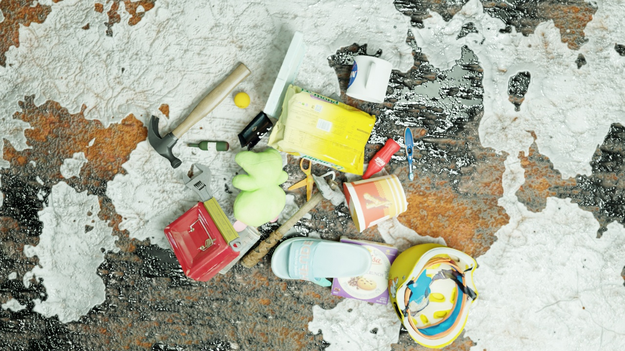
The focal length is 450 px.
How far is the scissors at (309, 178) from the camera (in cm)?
112.8
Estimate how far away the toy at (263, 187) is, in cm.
108.1
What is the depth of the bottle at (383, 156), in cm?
110.2
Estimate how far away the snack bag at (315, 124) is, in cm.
106.5
